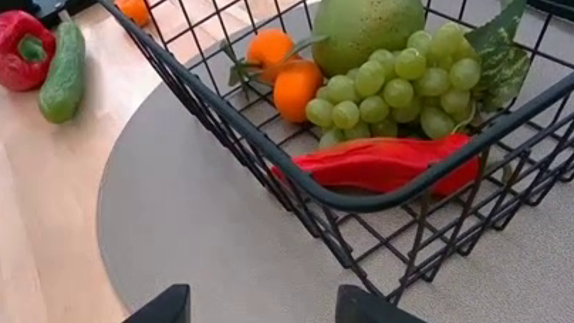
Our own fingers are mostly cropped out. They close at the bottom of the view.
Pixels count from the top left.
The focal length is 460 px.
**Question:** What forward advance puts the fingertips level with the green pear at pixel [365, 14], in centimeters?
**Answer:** Around 23.6 centimeters forward.

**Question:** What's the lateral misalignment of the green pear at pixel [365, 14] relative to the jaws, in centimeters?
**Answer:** Estimate: 8.4 centimeters right.

